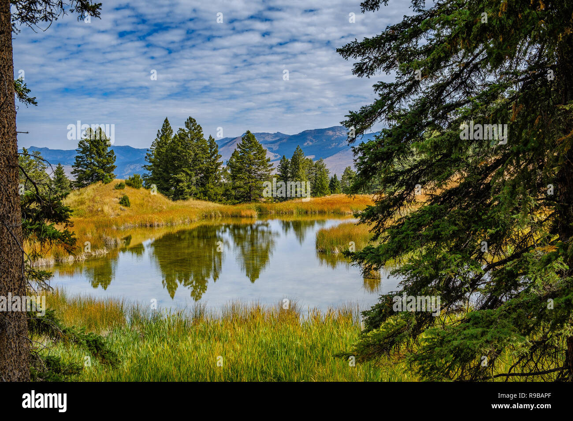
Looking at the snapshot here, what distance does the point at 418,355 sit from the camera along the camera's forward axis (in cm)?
279

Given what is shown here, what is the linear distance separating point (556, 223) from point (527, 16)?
1868 mm

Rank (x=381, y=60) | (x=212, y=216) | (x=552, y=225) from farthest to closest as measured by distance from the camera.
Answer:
(x=212, y=216) > (x=381, y=60) > (x=552, y=225)

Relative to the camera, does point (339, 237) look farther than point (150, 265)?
Yes

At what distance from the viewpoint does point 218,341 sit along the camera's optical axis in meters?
6.08

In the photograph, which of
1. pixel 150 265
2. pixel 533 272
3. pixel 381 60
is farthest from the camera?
pixel 150 265

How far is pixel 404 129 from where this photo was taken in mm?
3869

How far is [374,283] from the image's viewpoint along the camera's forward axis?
495 inches

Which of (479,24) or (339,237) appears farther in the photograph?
(339,237)

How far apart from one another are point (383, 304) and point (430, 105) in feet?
7.79

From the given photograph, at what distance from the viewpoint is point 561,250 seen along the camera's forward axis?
248cm

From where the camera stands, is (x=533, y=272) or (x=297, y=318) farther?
(x=297, y=318)

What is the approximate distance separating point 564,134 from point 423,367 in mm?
2289

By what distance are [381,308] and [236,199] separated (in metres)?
52.0

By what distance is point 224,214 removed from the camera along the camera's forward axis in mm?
42219

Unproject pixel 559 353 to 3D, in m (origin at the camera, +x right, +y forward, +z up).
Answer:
(3.40, 4.35, -1.78)

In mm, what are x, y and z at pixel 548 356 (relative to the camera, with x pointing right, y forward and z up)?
(2790, 3729, -1558)

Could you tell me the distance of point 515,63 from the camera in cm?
339

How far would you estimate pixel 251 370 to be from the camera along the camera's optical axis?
493 cm

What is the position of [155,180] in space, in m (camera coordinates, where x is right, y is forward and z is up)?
(-20.60, 54.94, 4.74)

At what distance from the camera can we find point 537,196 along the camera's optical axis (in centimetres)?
312

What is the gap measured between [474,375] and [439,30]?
10.4 feet

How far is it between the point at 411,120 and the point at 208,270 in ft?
42.5
